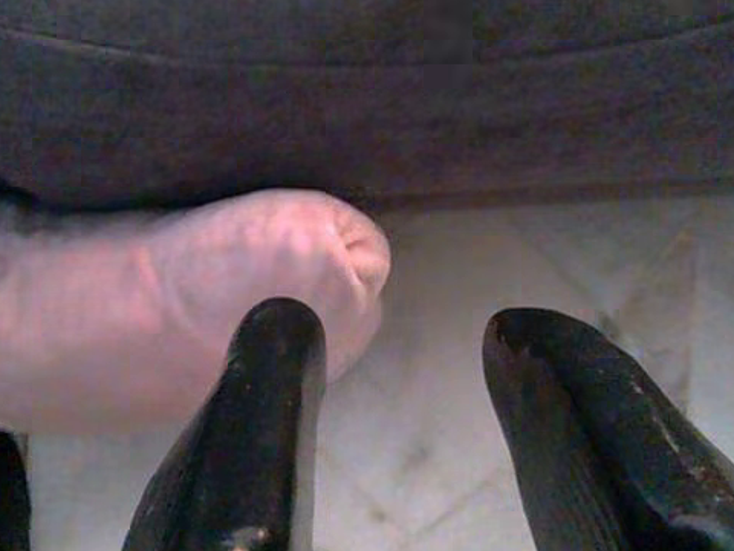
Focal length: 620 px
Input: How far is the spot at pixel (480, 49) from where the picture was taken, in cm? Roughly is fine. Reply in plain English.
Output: In camera coordinates, the spot at pixel (480, 49) has a depth of 30 centimetres.
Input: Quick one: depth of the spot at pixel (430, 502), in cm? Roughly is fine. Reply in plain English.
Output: The depth of the spot at pixel (430, 502) is 60 centimetres.
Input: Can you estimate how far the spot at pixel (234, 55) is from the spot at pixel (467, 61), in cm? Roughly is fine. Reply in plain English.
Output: Measured in 3D, the distance from the spot at pixel (467, 61) to the spot at pixel (234, 55) is 11 centimetres.
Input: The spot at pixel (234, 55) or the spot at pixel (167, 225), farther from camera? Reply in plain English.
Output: Ranking the spot at pixel (234, 55) and the spot at pixel (167, 225) by depth, the farther comes out as the spot at pixel (167, 225).
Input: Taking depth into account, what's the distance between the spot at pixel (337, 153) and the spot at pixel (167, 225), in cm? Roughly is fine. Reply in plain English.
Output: The estimated distance from the spot at pixel (167, 225) to the spot at pixel (337, 153) is 10 centimetres.
